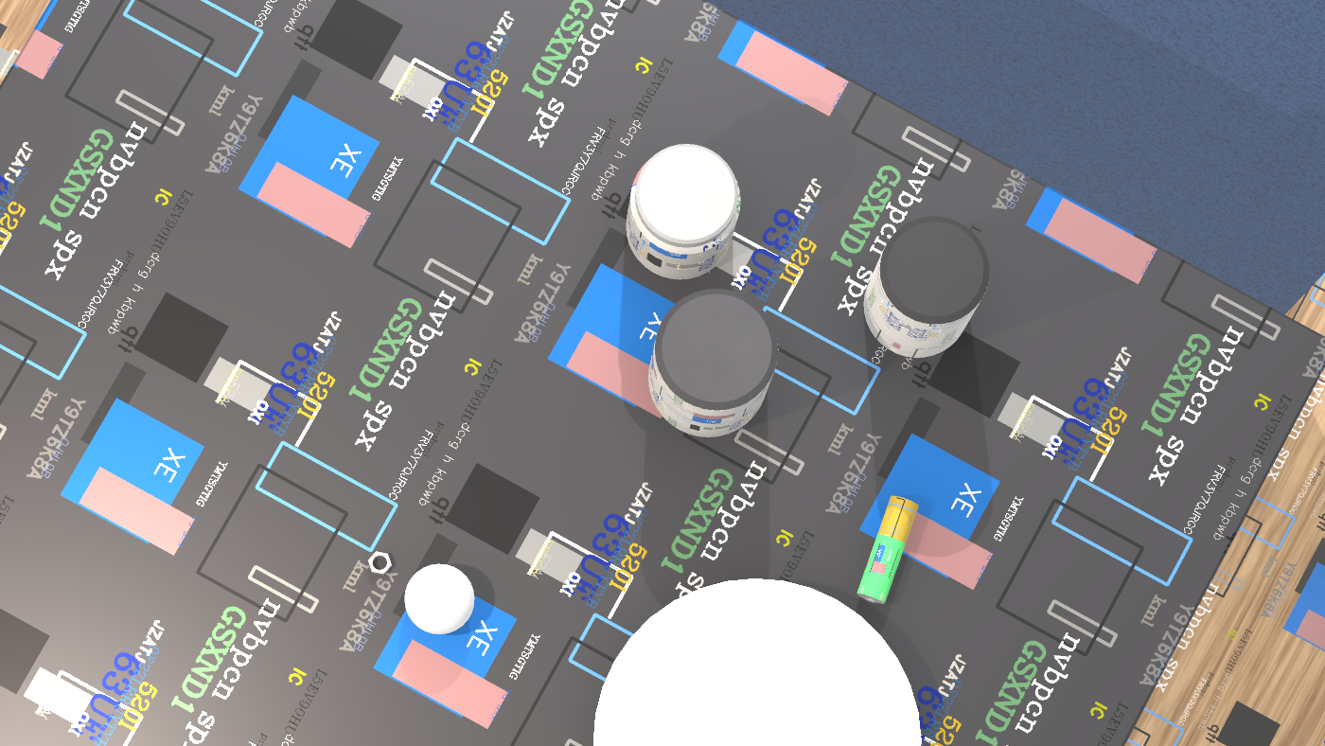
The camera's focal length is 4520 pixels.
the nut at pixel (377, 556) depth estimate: 278 cm
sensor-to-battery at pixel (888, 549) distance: 278 cm
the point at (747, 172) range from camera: 284 cm
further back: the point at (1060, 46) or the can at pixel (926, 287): the point at (1060, 46)
